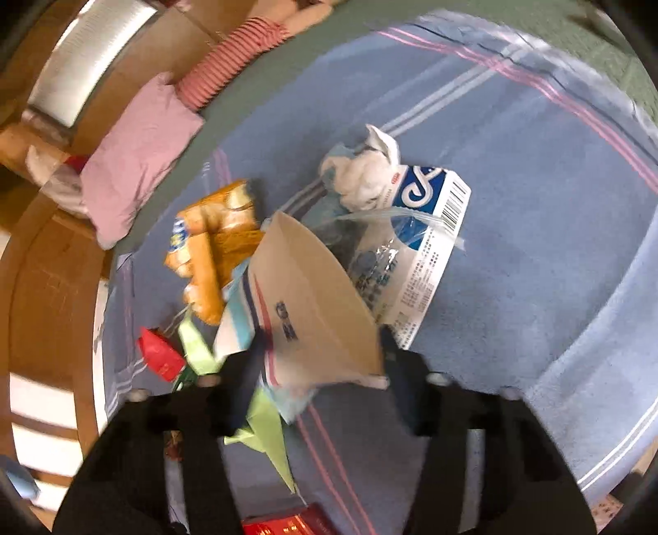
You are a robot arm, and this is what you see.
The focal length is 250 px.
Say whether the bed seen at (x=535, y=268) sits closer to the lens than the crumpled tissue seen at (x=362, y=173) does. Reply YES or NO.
YES
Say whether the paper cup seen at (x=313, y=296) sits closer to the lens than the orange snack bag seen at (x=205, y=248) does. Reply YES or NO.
YES
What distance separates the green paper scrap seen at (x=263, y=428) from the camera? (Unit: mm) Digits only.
146
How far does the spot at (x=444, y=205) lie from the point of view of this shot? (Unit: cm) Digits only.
13.5
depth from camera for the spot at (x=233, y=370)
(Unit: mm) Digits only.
82
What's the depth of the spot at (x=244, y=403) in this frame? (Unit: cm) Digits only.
7.6
